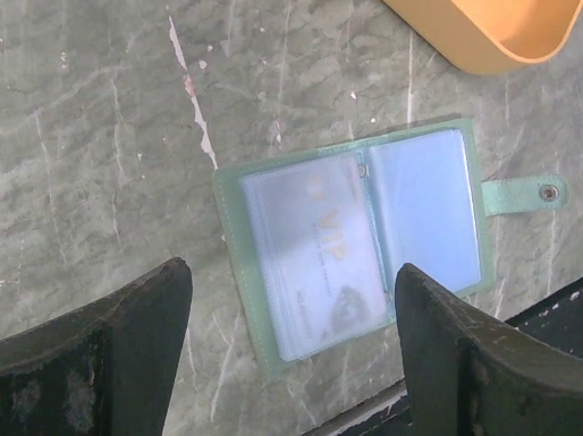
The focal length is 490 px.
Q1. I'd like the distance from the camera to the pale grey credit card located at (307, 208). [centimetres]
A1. roughly 24.1 centimetres

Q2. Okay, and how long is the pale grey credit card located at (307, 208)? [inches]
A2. roughly 3.6 inches

